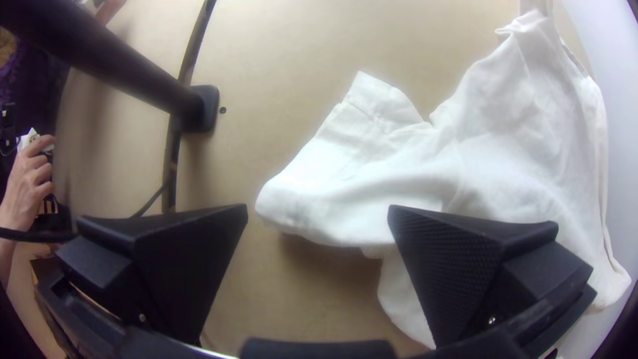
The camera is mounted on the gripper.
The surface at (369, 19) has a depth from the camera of 199 mm.
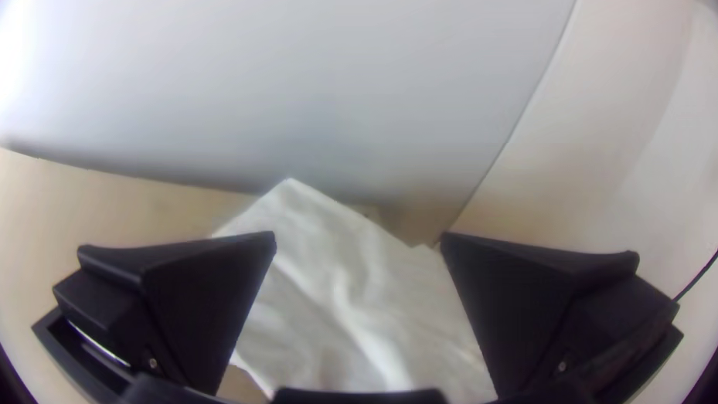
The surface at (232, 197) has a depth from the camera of 334 mm.
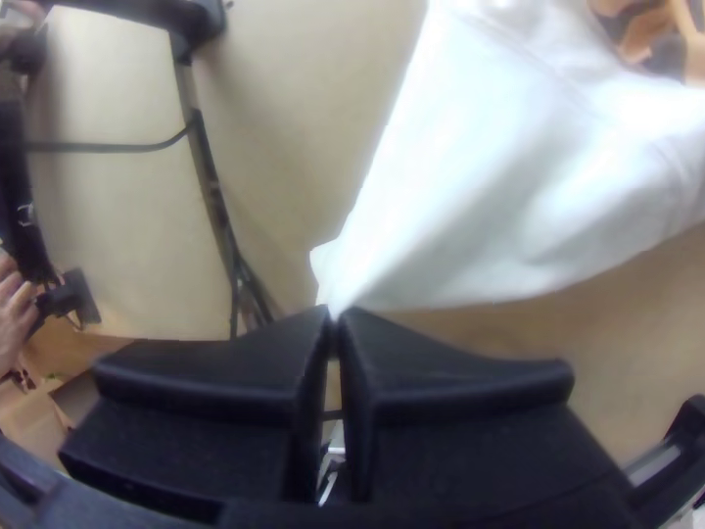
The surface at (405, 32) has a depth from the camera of 159 mm.
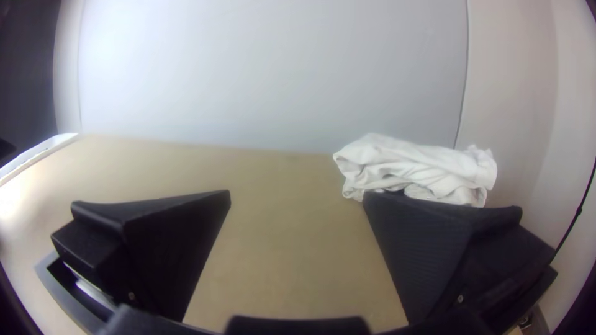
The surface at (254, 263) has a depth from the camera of 225 mm.
